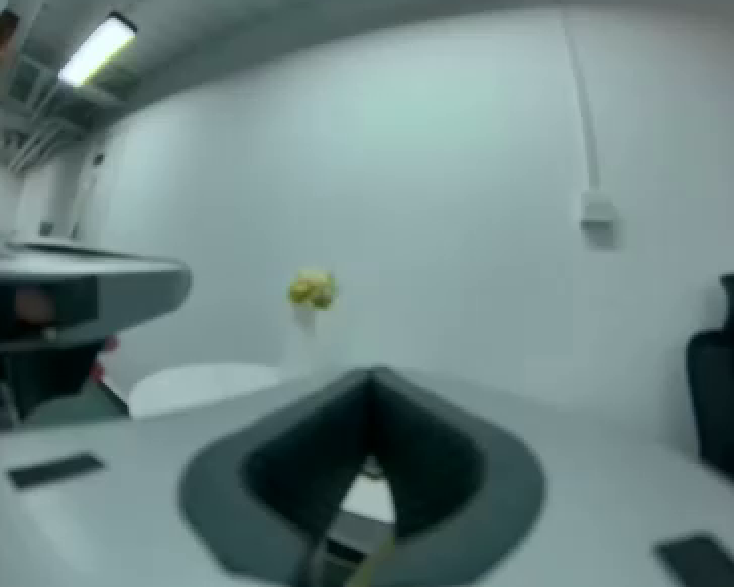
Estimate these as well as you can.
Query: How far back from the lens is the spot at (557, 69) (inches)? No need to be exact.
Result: 29
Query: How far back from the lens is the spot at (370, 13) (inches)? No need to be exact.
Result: 42
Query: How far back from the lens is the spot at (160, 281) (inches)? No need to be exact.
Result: 5
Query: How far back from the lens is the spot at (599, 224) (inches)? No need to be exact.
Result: 29
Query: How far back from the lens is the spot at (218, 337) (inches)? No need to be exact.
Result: 52
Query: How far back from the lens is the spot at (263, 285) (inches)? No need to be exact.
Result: 48
